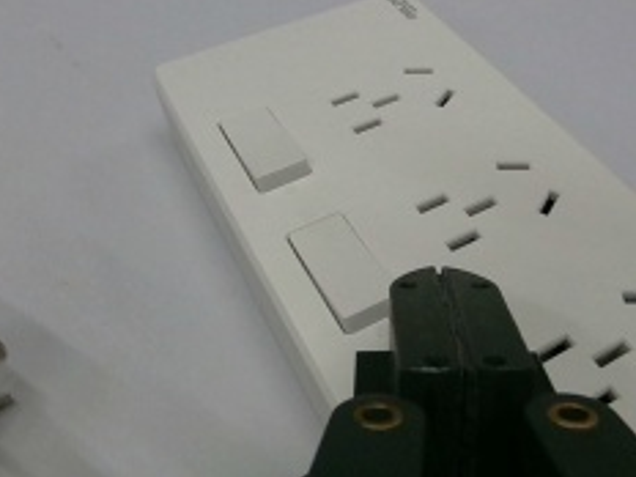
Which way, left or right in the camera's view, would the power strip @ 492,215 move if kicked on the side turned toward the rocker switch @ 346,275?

right

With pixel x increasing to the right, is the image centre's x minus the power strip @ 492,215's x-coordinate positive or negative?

negative

